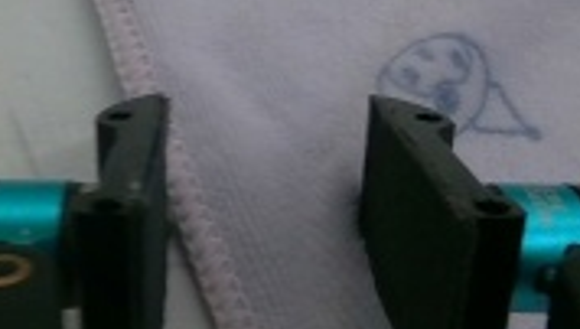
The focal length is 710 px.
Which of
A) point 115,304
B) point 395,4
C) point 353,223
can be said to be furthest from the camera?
point 395,4

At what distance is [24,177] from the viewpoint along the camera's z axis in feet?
0.355

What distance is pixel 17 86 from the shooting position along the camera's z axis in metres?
0.116

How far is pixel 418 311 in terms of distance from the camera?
8.2 cm

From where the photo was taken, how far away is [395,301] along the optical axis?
9.1cm

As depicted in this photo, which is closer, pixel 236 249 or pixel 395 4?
pixel 236 249

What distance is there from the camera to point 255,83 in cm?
12.4

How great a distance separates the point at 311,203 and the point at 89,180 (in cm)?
3.5

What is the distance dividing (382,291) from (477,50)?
5.5 centimetres

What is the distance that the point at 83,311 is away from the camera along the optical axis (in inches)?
2.80

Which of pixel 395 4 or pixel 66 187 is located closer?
pixel 66 187

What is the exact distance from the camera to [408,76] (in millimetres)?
130

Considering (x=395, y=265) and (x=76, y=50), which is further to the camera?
(x=76, y=50)

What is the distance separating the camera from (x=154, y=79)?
12.0 cm

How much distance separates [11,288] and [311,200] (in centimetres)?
5.9

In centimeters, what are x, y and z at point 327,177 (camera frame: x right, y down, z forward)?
(0.6, 0.2, 11.8)

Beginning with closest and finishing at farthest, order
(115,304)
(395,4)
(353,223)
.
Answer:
(115,304) < (353,223) < (395,4)

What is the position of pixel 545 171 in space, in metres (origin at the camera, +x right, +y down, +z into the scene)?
(0.042, 0.001, 0.126)

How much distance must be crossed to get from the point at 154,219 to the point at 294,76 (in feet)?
0.183

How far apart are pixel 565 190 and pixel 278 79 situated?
0.055 m

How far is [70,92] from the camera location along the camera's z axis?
11.7 cm

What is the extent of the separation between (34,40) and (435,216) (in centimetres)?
7.9

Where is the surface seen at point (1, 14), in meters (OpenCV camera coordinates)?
(-0.052, -0.027, 0.122)
